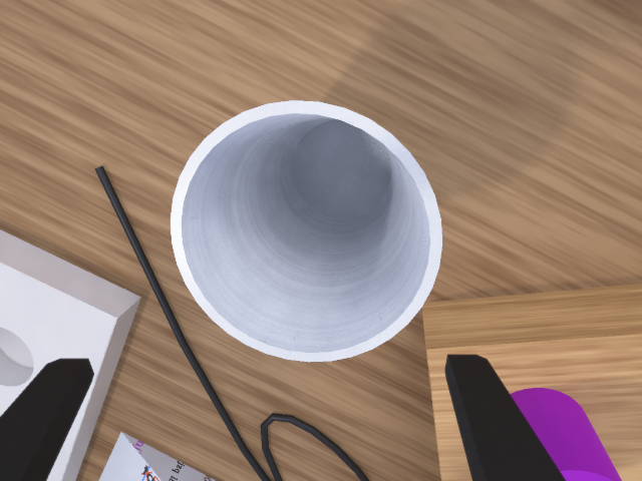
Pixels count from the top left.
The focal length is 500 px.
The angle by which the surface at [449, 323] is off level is 90 deg.
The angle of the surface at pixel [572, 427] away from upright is 0 deg.
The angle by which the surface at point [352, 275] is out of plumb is 6 deg.
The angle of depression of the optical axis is 69 deg.
